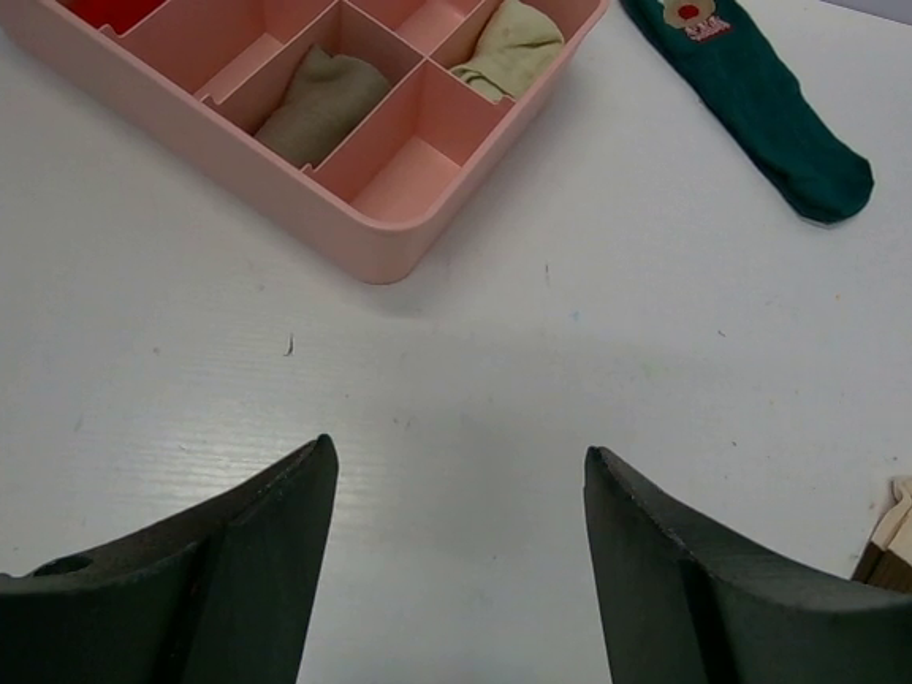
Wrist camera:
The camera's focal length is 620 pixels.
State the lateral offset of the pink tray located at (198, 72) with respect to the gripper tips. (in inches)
left: 6.7in

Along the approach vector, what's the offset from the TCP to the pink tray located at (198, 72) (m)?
roughly 0.298m

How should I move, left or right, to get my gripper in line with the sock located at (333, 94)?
left

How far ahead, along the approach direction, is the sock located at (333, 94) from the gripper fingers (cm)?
roughly 25.1cm

